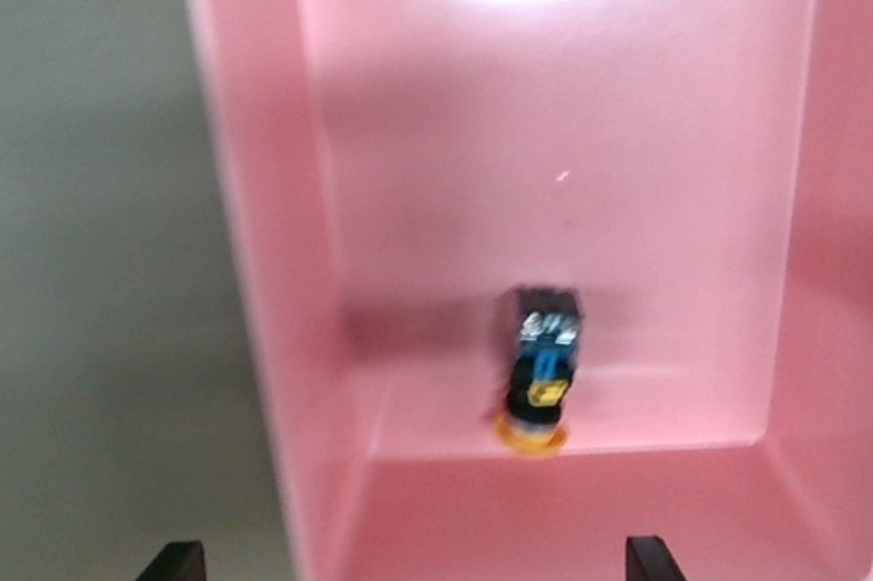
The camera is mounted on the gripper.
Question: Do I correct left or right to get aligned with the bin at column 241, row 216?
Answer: left

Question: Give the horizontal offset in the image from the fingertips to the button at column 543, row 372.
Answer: 5.0 cm to the right

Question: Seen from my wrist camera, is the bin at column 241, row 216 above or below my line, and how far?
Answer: 7.6 cm up

